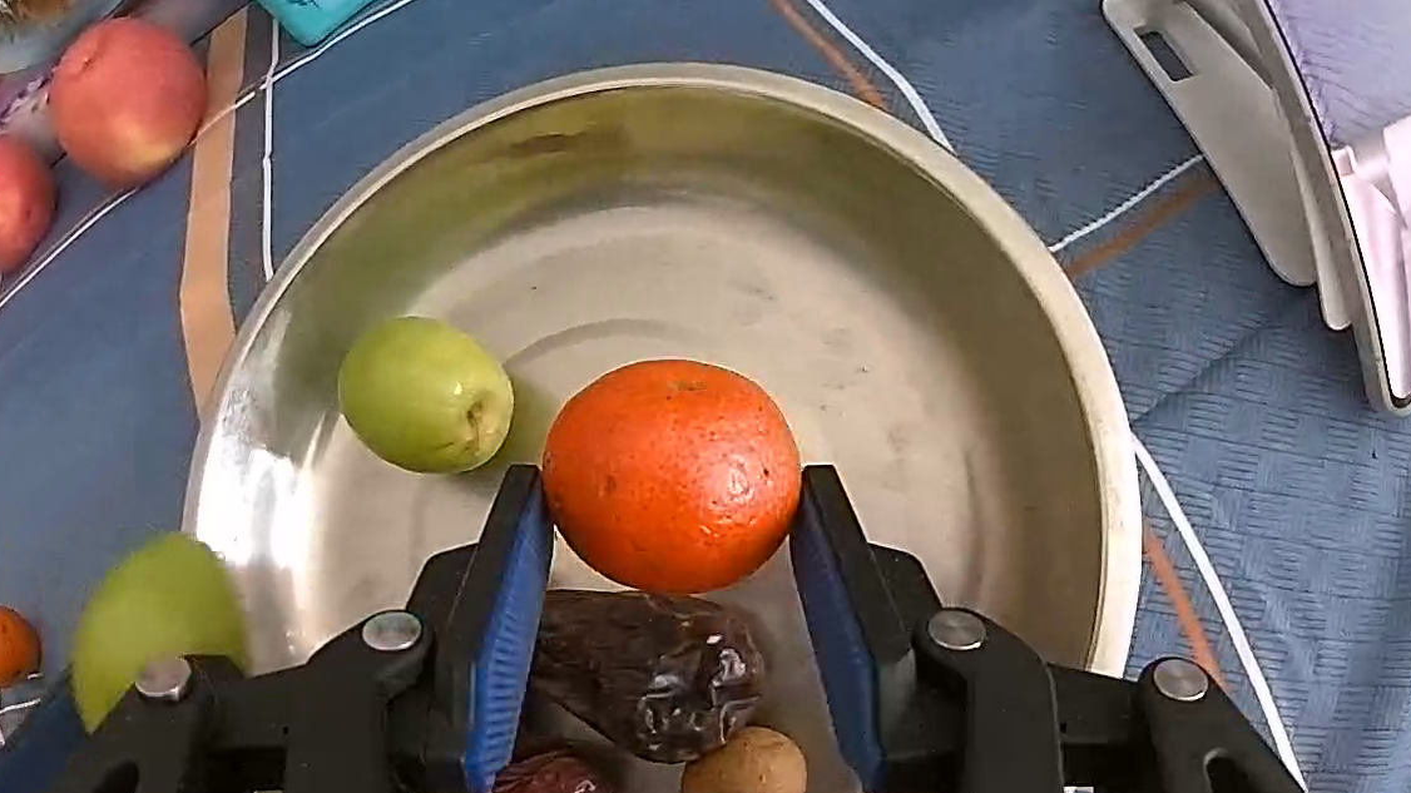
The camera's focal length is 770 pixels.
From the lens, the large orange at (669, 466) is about 10.4cm away.
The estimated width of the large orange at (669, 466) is 3.8cm.
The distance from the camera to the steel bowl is 19.9cm.
